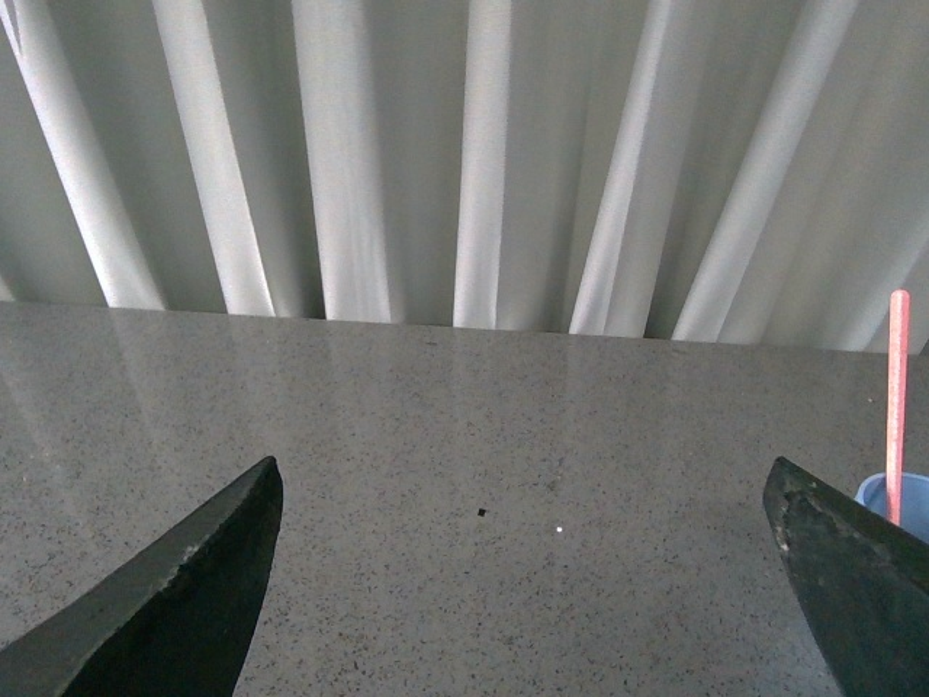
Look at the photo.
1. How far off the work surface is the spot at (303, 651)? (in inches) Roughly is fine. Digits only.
0
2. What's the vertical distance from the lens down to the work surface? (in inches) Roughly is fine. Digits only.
13
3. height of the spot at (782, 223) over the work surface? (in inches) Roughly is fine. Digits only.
6
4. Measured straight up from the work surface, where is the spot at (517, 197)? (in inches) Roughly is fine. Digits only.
6
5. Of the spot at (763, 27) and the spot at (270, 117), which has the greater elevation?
spot at (763, 27)
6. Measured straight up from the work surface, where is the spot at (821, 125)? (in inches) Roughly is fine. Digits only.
10
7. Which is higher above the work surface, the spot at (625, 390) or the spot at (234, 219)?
spot at (234, 219)
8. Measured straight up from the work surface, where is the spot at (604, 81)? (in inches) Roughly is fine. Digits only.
10
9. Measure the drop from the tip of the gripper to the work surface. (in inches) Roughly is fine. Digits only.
10
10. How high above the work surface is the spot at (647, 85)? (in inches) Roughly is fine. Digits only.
11
